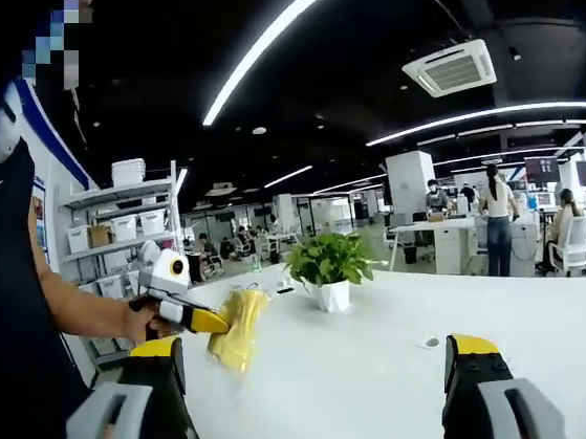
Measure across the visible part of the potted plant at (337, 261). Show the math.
Actual span ≈ 27.6 cm
Edges: (311, 286), (362, 239)
Span in the image = √((362 - 311)² + (286 - 239)²) = 69 px
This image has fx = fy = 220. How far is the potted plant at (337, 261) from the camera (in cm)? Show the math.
Distance from the camera = focal length × actual span / span in the image = 220 × 27.6 / 69 = 88.0 cm
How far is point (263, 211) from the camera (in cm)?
606.5
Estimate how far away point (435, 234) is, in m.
2.816
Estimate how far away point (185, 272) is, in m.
0.297
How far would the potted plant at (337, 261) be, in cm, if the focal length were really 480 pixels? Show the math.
Distance from the camera = focal length × actual span / span in the image = 480 × 27.6 / 69 = 192.0 cm
